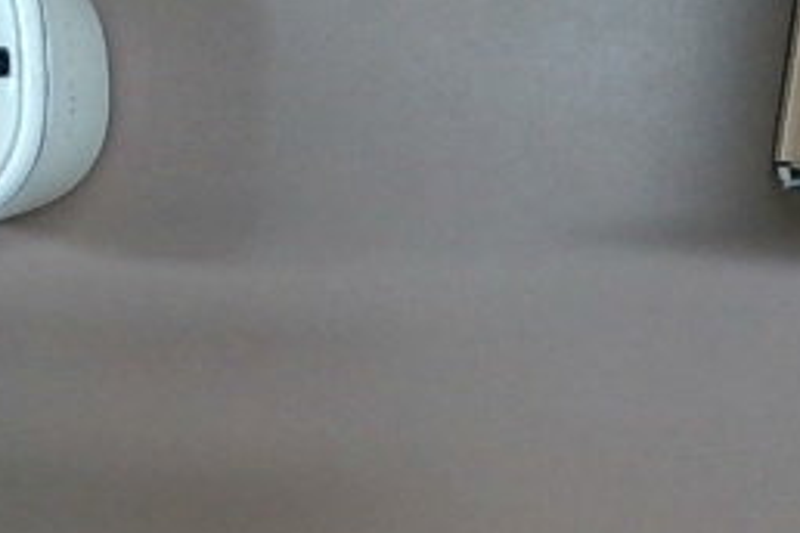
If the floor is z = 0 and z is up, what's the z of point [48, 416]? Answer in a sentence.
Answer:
It's 0.0 cm up.
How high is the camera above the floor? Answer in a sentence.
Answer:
It's 58.5 cm up.
